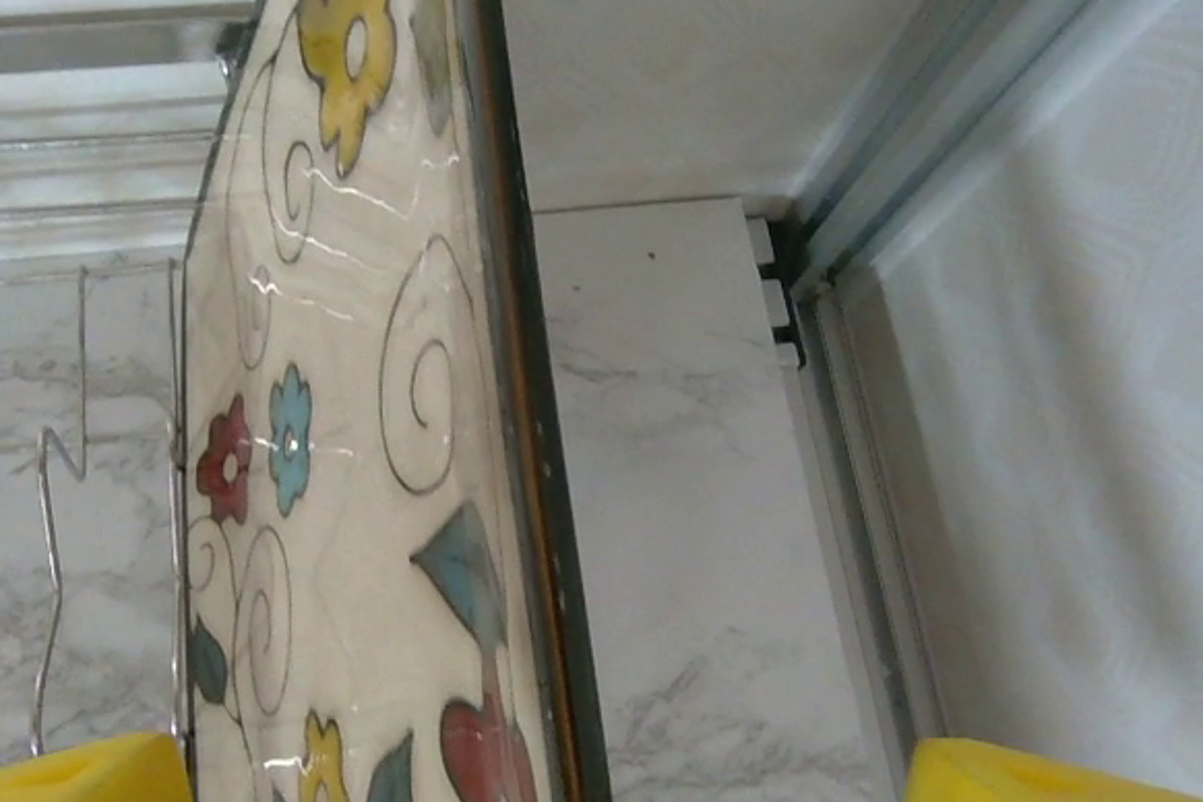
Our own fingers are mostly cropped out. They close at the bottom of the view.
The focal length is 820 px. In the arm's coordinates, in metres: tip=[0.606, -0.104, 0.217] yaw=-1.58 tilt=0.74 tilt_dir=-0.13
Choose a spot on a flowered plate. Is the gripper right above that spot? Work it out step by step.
Flowered plate: at (397, 761)
Spot straight below the gripper: (546, 777)
Offset right in the picture ≈ -0.019 m
Offset up in the picture ≈ 0.000 m
Picture right, in the arm's axes = (cos(yaw), sin(yaw)) = (cos(-1.58), sin(-1.58)) = (-0.009, -1.000)
Picture up, in the arm's axes = (-sin(yaw), cos(yaw)) = (1.000, -0.009)
Move = offset right × picture right + offset up × picture up = -0.019 × (-0.009, -1.000) + 0.000 × (1.000, -0.009) = (0.000, 0.019) m
Goal = tip + move = (0.606, -0.104) + (0.000, 0.019) = (0.606, -0.085) m
Distance to move = √(0.000² + 0.019²) = 0.019 m
Lined up (within 0.02 m)? 0.019 < 0.02, so yes
